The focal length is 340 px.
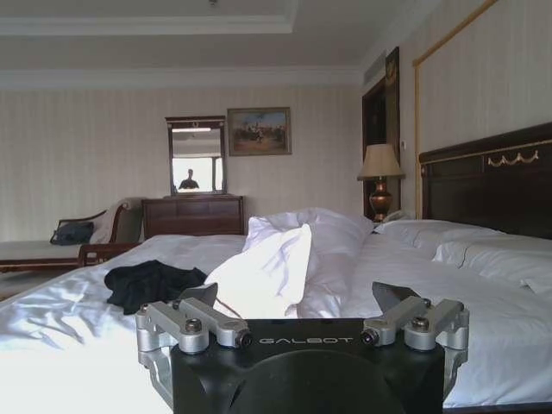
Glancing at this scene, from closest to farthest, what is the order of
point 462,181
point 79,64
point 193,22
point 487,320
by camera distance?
point 487,320 < point 462,181 < point 193,22 < point 79,64

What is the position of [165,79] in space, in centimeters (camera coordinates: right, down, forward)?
(-141.5, -166.2, 425.7)

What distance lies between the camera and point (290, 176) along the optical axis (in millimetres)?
4424

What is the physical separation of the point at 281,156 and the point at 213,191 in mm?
981

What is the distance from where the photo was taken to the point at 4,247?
147.74 inches

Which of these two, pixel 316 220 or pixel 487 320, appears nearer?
pixel 487 320

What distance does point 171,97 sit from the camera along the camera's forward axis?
4.276 meters

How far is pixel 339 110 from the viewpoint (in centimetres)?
440.4

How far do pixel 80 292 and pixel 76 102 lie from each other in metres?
4.001

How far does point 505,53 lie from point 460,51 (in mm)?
458

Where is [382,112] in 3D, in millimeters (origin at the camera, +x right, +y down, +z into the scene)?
(1292, -1222, 4172)

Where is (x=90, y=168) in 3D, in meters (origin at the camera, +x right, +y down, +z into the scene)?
(-2.358, -0.545, 4.269)

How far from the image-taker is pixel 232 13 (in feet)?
10.458

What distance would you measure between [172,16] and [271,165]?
1.958m

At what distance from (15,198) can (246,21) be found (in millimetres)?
3572

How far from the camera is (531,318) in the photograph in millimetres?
880

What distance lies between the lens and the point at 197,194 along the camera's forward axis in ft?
14.178

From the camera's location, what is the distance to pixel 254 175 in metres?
4.397

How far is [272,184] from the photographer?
173.94 inches

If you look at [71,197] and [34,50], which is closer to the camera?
[34,50]

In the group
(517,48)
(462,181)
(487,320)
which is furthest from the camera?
(462,181)

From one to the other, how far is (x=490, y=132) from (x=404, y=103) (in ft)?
4.193

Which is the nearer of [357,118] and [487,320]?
[487,320]
